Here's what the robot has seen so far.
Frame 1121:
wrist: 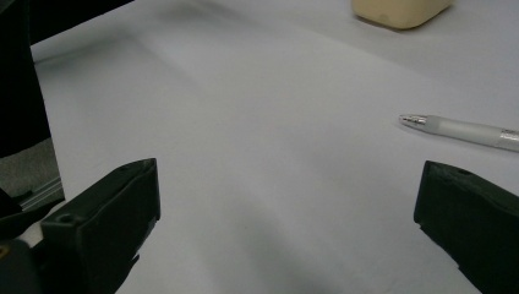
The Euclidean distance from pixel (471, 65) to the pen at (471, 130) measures seven centimetres.
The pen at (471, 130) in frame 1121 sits sixteen centimetres from the camera.
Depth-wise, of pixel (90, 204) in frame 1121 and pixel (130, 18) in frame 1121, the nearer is pixel (90, 204) in frame 1121.
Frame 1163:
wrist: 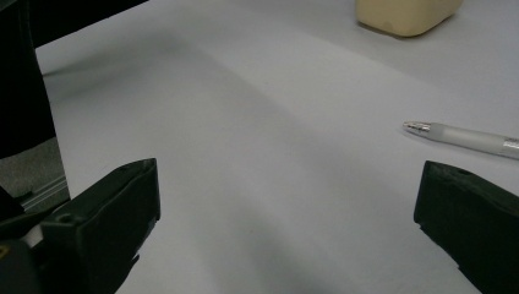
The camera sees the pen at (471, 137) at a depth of sixteen centimetres.
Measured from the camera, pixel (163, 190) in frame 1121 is nineteen centimetres away.
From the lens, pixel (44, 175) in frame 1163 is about one hundred nine centimetres away.
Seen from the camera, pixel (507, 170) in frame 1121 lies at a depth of fifteen centimetres.
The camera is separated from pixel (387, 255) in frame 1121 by thirteen centimetres.
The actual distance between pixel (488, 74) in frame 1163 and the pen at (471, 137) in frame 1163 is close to seven centimetres.
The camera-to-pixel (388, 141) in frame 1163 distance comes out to eighteen centimetres.
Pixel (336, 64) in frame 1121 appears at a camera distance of twenty-four centimetres.
